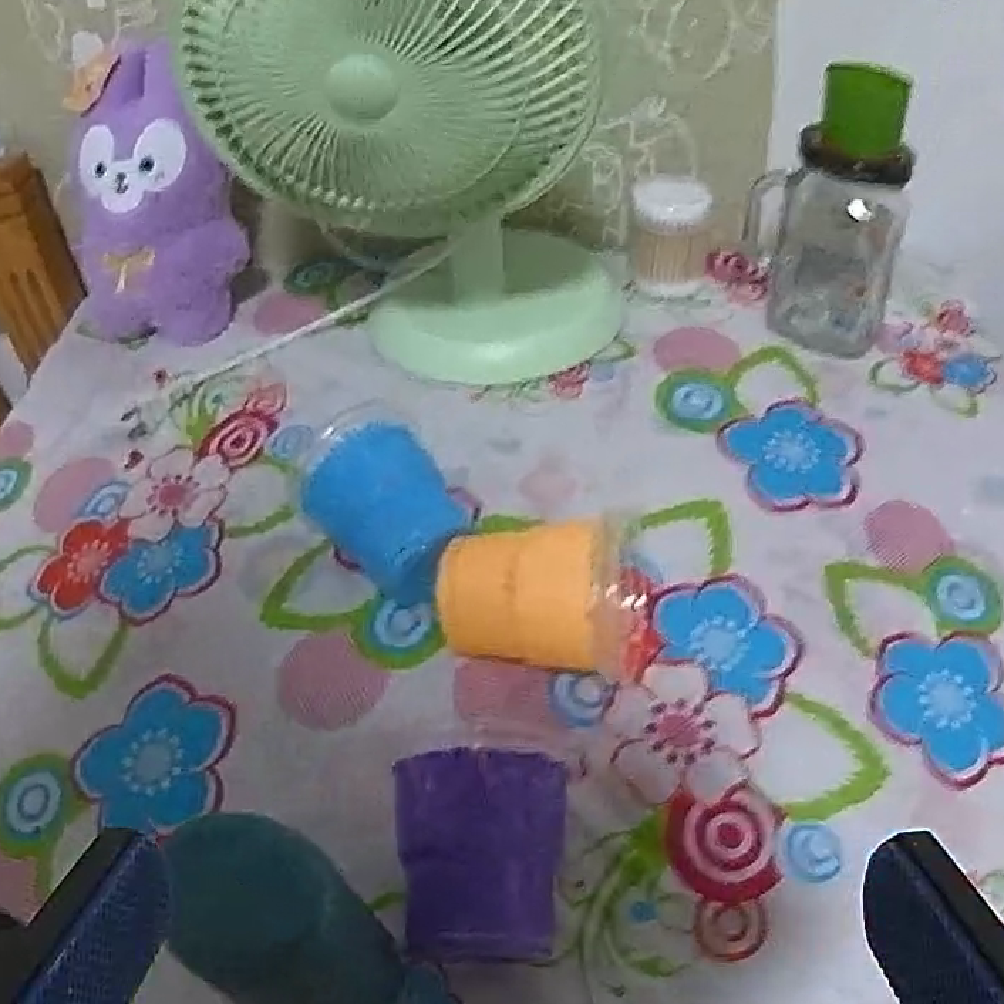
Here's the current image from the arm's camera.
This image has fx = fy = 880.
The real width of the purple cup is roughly 6cm.
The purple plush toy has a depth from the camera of 54cm.
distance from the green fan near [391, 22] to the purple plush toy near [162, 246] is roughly 29cm
